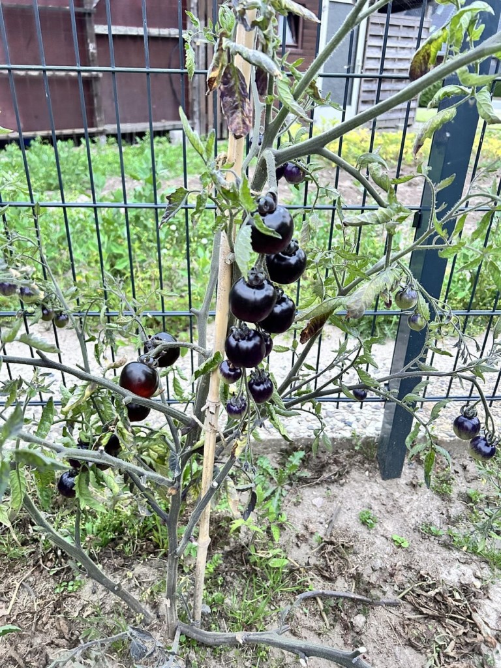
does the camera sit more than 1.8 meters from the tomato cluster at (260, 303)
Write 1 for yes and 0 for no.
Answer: 0
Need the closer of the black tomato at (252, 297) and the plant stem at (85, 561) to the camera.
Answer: The black tomato
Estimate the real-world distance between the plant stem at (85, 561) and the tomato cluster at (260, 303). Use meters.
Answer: 0.591 meters
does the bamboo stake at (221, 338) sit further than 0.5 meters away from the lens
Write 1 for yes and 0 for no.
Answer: 1
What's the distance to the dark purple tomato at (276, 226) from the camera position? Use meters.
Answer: 0.724 meters
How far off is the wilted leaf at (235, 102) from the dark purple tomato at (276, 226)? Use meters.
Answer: 0.126 meters
